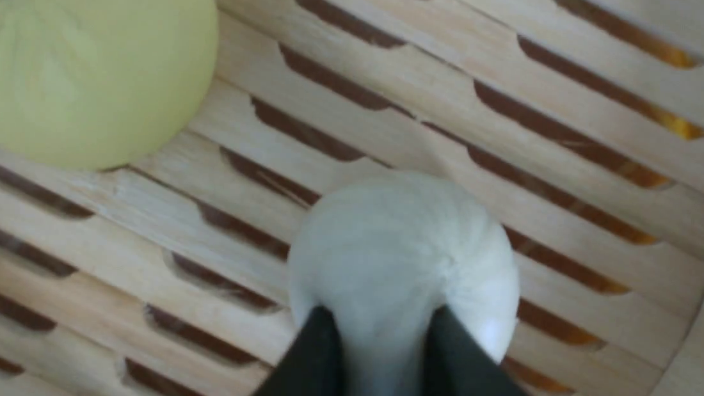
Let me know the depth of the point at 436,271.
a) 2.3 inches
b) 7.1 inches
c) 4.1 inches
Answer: c) 4.1 inches
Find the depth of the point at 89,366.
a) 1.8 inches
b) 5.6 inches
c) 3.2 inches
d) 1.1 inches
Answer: b) 5.6 inches
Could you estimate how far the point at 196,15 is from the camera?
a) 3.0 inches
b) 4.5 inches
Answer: b) 4.5 inches
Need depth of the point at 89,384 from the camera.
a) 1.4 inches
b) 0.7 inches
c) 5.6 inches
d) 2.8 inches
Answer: c) 5.6 inches
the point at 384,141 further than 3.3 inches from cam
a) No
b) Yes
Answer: b) Yes
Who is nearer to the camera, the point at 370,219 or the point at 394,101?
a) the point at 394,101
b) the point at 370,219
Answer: b) the point at 370,219
